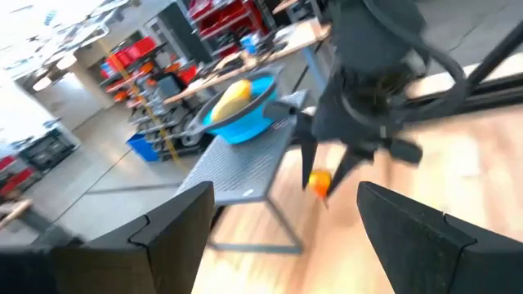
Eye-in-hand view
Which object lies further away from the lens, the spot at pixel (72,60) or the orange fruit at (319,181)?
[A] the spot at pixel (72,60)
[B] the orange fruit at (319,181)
[A] the spot at pixel (72,60)
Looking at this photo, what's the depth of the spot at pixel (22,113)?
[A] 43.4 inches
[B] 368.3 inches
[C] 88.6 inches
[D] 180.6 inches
[D] 180.6 inches
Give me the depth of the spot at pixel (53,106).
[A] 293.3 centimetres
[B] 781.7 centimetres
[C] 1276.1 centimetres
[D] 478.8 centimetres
[D] 478.8 centimetres
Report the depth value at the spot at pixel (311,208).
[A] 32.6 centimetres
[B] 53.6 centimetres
[B] 53.6 centimetres
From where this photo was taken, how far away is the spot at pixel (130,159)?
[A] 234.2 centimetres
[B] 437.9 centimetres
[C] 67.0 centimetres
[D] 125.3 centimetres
[B] 437.9 centimetres
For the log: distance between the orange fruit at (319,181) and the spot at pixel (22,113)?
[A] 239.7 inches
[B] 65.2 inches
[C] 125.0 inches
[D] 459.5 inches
[A] 239.7 inches
